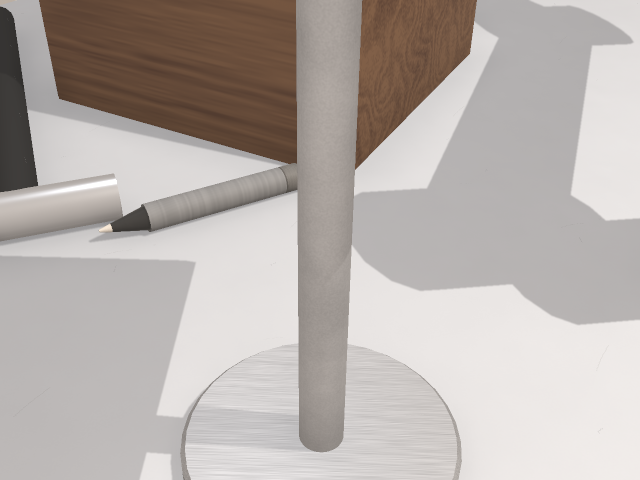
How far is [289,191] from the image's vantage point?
1.555ft

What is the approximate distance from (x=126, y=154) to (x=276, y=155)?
0.100 meters

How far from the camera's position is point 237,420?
1.052 ft

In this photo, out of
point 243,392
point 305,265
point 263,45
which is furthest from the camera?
point 263,45

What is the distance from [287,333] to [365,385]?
5.5cm

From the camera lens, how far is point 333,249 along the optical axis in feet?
0.821

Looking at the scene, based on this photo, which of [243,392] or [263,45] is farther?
[263,45]

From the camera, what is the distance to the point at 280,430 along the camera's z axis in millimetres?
317

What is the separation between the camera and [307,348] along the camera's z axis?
27.8 centimetres

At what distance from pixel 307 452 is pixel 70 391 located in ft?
0.369

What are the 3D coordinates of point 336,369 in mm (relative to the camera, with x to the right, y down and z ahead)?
(6, 47, 283)

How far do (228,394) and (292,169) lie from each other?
17.7 cm

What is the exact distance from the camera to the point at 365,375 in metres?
0.342

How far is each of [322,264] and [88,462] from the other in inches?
5.41

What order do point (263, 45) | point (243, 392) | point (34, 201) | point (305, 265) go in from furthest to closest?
point (263, 45) → point (34, 201) → point (243, 392) → point (305, 265)

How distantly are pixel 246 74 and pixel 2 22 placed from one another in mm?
276

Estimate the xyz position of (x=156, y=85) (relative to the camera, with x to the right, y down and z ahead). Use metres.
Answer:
(-0.111, -0.105, 0.528)

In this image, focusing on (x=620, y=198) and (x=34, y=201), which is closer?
(x=34, y=201)

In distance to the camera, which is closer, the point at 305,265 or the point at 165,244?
the point at 305,265

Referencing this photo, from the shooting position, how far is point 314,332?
271 mm

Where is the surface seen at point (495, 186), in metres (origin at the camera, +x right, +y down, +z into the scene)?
(0.110, -0.034, 0.488)

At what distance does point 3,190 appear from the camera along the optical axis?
432mm

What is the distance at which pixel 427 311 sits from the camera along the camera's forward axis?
15.35 inches
